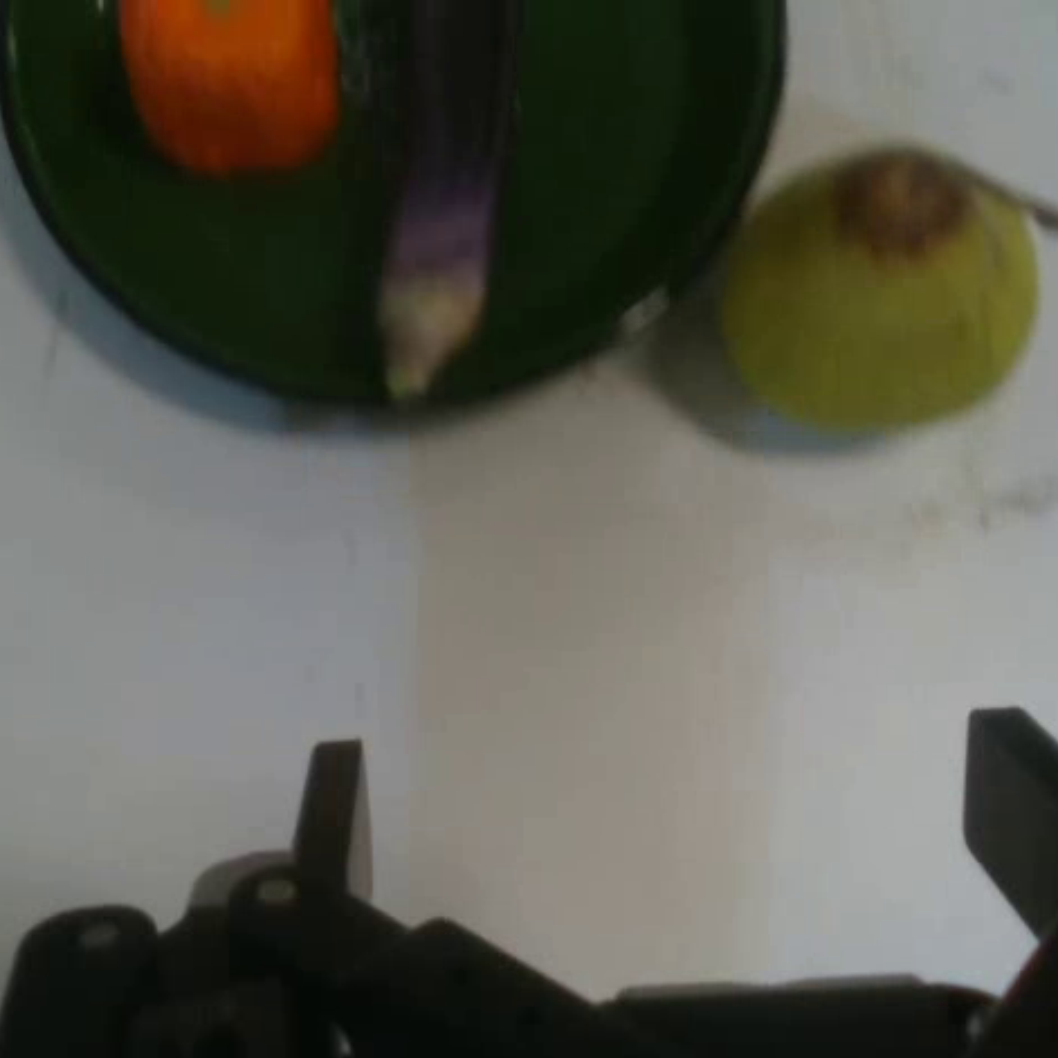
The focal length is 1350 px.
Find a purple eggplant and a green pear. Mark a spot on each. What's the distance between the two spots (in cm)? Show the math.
Purple eggplant: at (441, 205), depth ≈ 36.6 cm
Green pear: at (879, 290), depth ≈ 31.6 cm
Gap in the image plane ≈ 10.5 cm
Depth gap = 36.6 - 31.6 = 5.0 cm
Straight-line distance = sqrt(gap in the image plane^2 + depth gap^2) = sqrt(10.5^2 + 5.0^2) = 11.6 cm
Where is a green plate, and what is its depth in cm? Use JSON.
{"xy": [634, 138], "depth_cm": 40.0}
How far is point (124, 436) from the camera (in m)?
0.389
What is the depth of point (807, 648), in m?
0.376
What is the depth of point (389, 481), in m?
0.386
